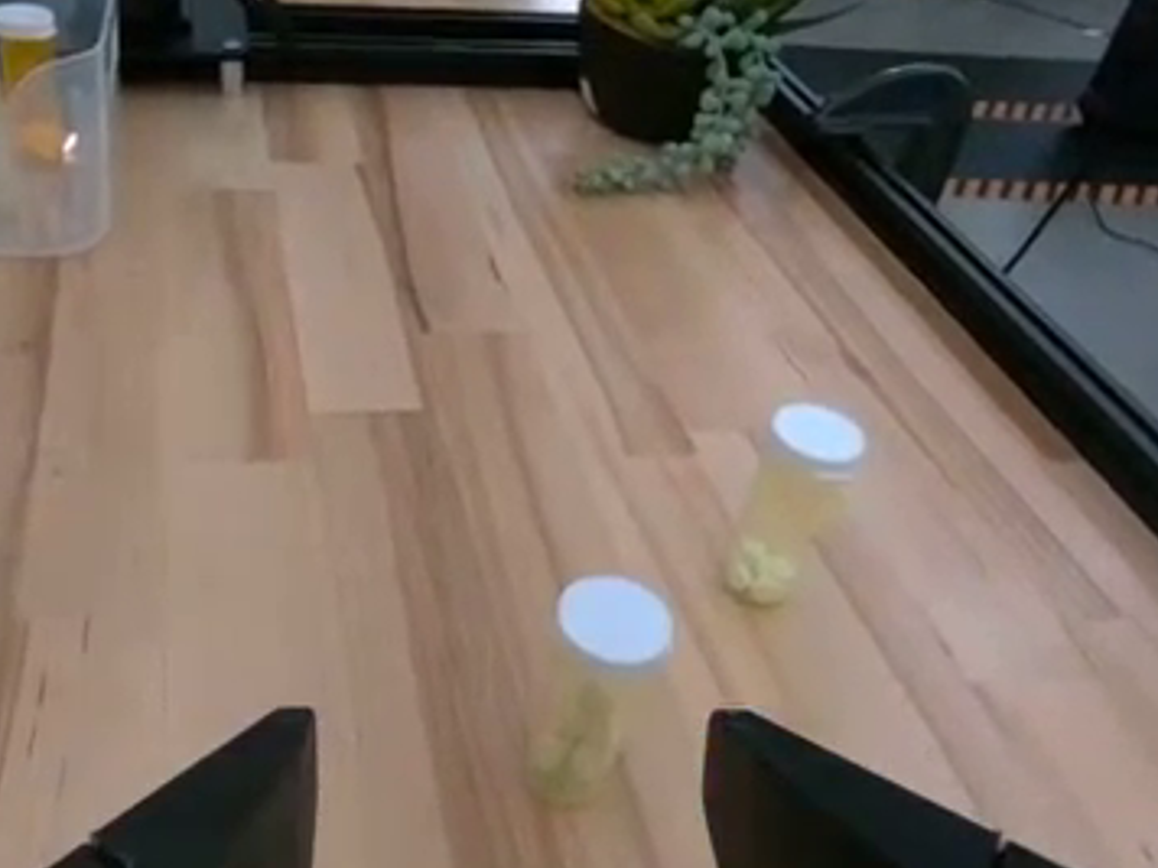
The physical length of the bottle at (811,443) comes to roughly 2.6 in.
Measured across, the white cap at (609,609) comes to 1.0 in.
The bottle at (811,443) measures 0.9 in across.
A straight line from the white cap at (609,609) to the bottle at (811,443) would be 3.8 in long.
